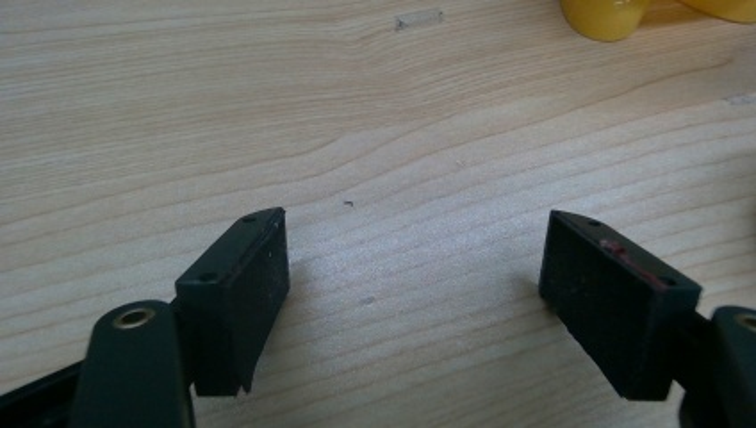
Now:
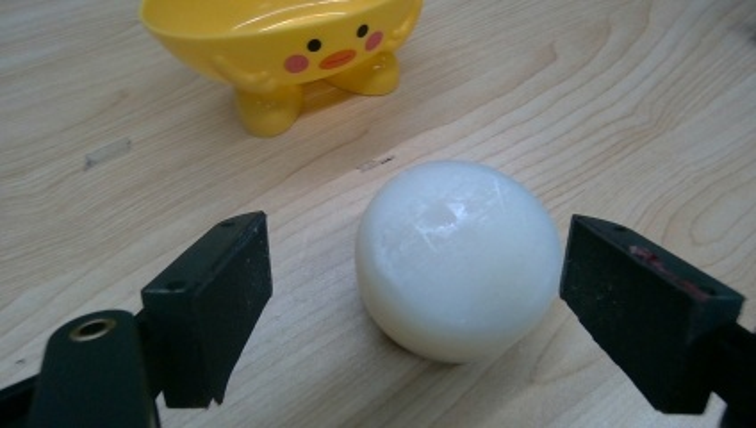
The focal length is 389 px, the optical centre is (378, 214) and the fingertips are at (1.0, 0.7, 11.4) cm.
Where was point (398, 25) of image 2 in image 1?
out of view
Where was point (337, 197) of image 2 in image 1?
[703, 125]
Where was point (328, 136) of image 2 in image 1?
[679, 56]
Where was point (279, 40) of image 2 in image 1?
out of view
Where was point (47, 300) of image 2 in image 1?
[369, 149]
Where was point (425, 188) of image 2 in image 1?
out of view
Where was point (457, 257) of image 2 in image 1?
out of view
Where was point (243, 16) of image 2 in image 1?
out of view
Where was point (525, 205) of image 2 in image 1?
out of view
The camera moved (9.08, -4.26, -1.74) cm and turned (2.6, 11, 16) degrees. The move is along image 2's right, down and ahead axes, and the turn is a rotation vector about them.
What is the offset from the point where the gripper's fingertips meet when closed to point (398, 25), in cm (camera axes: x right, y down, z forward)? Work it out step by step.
Match in image 1: out of view, so can't triangulate
Depth ≈ 16.6 cm
Right of the camera = (x − centre x) × depth ÷ focal length = (398 − 378) × 16.6 ÷ 389 = 0.9 cm
Down from the camera = (y − centre y) × depth ÷ focal length = (25 − 214) × 16.6 ÷ 389 = -8.1 cm
Offset = (right, down, depth) − fingertips = (0.9, -8.1, 16.6) − (1.0, 0.7, 11.4) = (-0.1, -8.8, 5.2) cm
Between the fingers? no
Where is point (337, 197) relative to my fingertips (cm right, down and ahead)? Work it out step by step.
Match in image 1: (703, 125)
Lens distortion: small
Without the rotation = (703, 125) rotated by (-2.6, -11, -16) degrees = (562, 87)
Parallax in x = 562 − 337 = 225 px
Pixels from centre = 562 − 378 = 184 px
Depth = (focal length × move right − pixels from centre × move ahead) ÷ parallax = (389 × 9.08 − 184 × (-1.74)) ÷ 225 = (3532.12 − (-320.16)) ÷ 225 = 3852.28 ÷ 225 = 17.1 cm
Right of the camera = (x − centre x) × depth ÷ focal length = (337 − 378) × 17.1 ÷ 389 = -1.8 cm
Down from the camera = (y − centre y) × depth ÷ focal length = (197 − 214) × 17.1 ÷ 389 = -0.7 cm
Offset = (right, down, depth) − fingertips = (-1.8, -0.7, 17.1) − (1.0, 0.7, 11.4) = (-2.8, -1.4, 5.7) cm
Between the fingers? no
